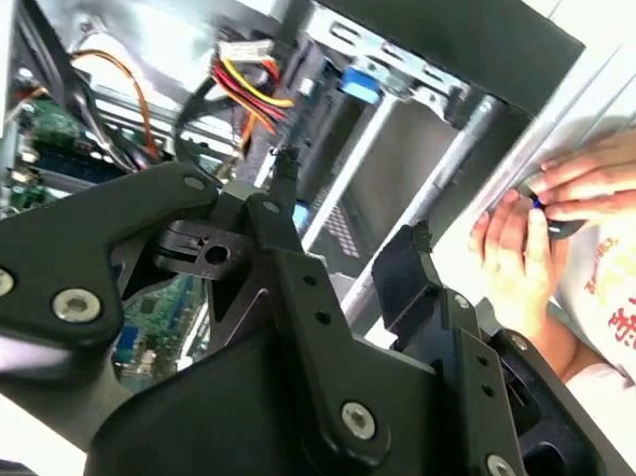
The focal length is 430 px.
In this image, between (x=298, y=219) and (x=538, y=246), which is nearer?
(x=298, y=219)

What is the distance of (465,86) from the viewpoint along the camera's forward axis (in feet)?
0.643

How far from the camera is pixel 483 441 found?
72mm

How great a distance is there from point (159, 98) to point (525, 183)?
1.201 ft

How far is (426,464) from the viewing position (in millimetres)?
70

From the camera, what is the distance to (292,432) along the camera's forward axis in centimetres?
6.4

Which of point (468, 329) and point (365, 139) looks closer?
point (468, 329)

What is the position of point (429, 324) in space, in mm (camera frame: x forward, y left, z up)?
(111, -29, -22)

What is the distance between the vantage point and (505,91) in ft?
0.637

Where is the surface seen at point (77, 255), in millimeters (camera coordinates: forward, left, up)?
(69, 40, -3)

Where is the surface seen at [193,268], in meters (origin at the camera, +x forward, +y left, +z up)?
(0.101, 0.030, -0.007)

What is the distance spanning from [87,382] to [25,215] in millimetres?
31

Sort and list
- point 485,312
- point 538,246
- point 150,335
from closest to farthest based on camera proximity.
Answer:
1. point 538,246
2. point 150,335
3. point 485,312

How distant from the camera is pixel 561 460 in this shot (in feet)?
0.296

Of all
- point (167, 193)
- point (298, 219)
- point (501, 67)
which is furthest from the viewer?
point (298, 219)

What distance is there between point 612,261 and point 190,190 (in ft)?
2.119

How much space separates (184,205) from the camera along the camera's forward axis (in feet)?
0.308

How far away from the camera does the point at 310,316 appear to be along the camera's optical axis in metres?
0.078

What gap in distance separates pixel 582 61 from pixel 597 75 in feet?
0.083

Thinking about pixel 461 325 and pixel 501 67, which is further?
pixel 501 67

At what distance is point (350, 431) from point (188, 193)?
0.063 meters

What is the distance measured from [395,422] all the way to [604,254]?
646mm

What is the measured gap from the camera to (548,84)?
19.6 cm
